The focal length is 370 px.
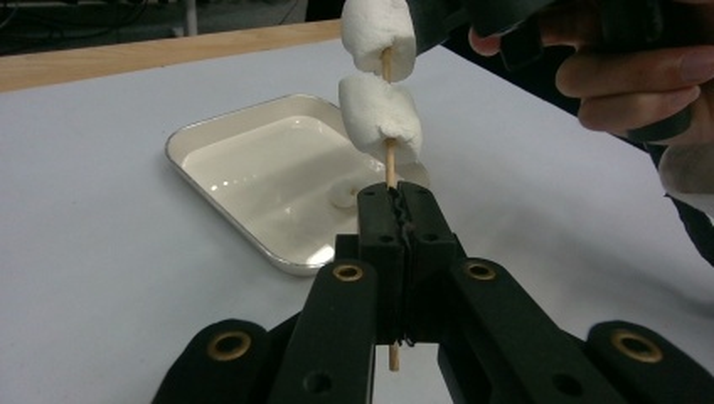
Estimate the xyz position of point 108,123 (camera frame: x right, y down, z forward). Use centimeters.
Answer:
(-18.7, -5.9, 27.3)

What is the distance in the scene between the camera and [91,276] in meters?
0.187

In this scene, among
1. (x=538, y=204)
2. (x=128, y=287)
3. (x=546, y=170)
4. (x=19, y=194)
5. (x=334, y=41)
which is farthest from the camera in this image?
(x=334, y=41)

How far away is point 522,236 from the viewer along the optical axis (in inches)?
11.35

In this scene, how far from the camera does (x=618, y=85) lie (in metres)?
0.166

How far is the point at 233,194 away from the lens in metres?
0.248

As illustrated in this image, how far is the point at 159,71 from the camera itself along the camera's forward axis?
1.113 ft

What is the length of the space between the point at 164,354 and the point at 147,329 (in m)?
0.016

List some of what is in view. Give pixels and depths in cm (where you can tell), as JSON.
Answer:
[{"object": "thin wooden skewer", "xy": [389, 164]}, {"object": "white tray", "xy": [216, 133], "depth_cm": 27.8}]

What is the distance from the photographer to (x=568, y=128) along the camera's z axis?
0.457m

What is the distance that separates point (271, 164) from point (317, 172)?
0.115ft

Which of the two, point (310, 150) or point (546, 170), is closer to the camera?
point (310, 150)

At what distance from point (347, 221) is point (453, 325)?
0.183 m

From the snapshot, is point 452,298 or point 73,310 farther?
point 73,310

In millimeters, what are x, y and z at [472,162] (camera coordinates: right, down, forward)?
(110, -38, 349)

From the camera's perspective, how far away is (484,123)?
413mm

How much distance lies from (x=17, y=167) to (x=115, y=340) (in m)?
0.143

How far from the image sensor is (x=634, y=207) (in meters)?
0.358
